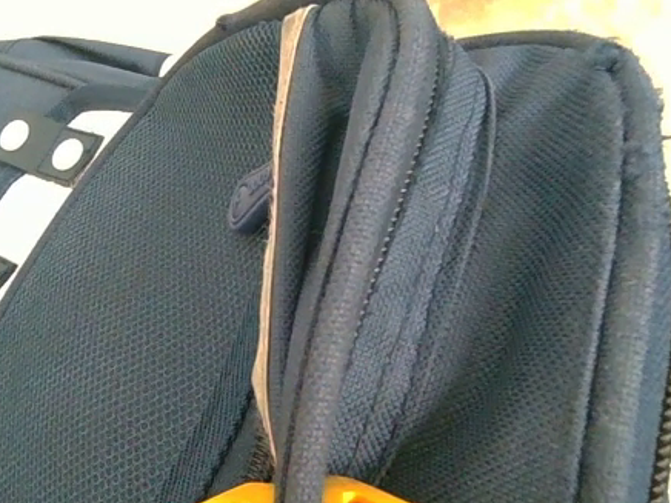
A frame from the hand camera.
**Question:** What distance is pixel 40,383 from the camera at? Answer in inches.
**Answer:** about 5.5 inches

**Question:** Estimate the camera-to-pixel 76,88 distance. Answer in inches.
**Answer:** about 11.3 inches

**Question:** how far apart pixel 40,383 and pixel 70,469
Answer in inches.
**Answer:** about 0.9 inches

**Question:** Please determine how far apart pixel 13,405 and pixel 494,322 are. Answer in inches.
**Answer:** about 4.6 inches

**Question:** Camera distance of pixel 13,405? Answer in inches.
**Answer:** about 5.5 inches

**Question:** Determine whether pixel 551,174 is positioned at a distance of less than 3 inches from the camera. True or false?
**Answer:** false

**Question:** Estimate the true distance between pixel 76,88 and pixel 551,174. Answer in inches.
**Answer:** about 9.9 inches

